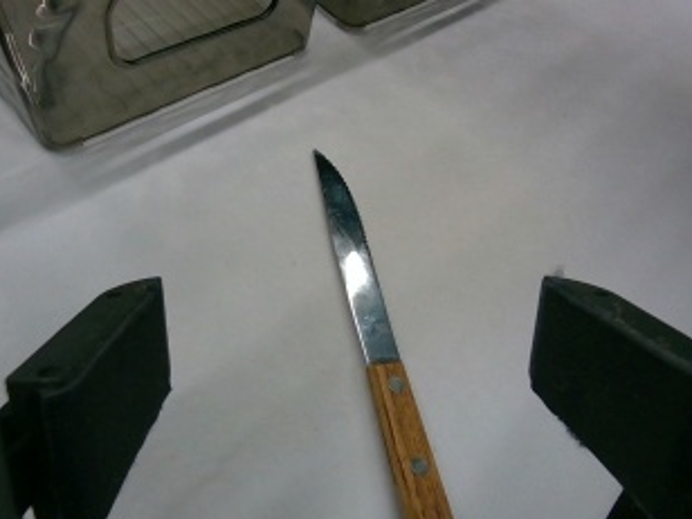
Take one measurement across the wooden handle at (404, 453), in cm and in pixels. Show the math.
Real size ≈ 1.4 cm
Opposite edges: (390, 458), (431, 446)
Size in pixels = √((431 - 390)² + (458 - 446)²) = 43 px
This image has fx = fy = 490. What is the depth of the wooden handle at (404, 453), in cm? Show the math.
Distance = focal length · real size / size in pixels = 490 · 1.4 / 43 = 16.0 cm
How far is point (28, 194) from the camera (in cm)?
19.2
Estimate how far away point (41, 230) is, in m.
0.186
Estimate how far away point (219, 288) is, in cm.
18.7
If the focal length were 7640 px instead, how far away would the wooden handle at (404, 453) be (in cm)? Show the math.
Distance = focal length · real size / size in pixels = 7640 · 1.4 / 43 = 248.7 cm
